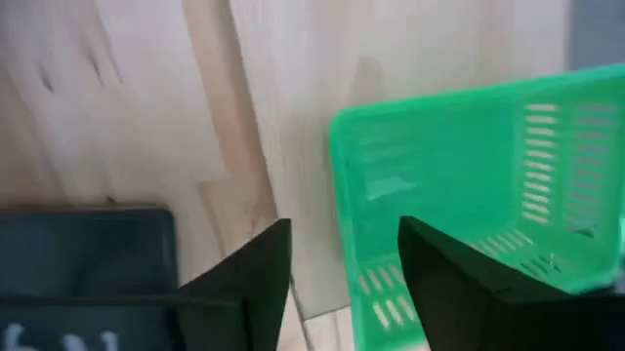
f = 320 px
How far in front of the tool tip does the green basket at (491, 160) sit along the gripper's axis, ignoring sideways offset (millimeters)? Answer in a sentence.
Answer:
Along the gripper's pointing direction, the green basket at (491, 160) lies ahead of the fingertips by 107 mm.
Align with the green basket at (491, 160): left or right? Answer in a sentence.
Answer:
Measured against the claw, the green basket at (491, 160) lies right.
